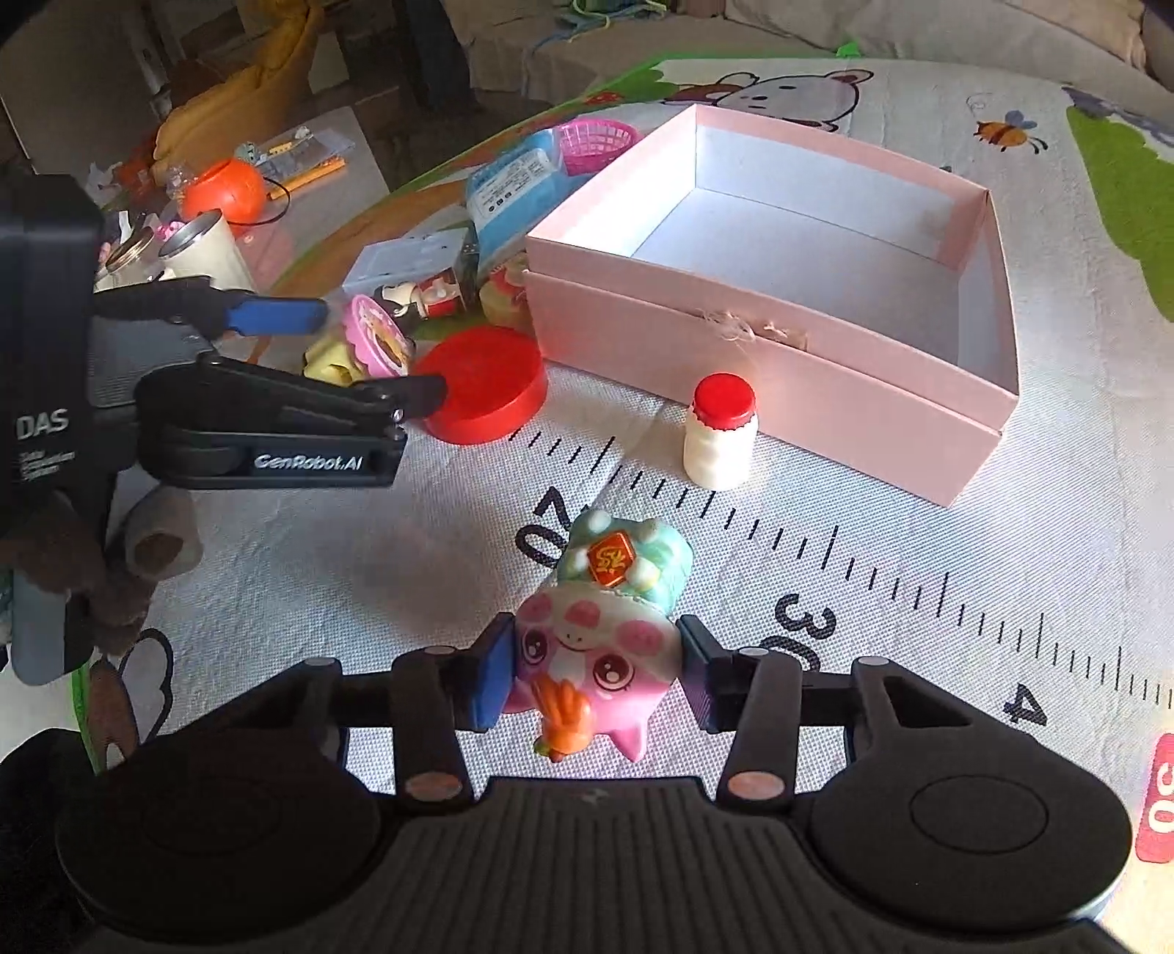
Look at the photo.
**Sweeping the pink animal toy at [588, 654] away from the yellow cupcake toy at [359, 346] means moving it which way in the image, right or left?**
Right.

**Which half of the photo, left or right, would you crop off to get rid of the part of the open pink box at [771, 346]?**
Right.

**In 'from the camera, the yellow cupcake toy at [359, 346] is on the ___ of the small red-capped bottle at [718, 441]', which option is incorrect, left or right?**
Right.

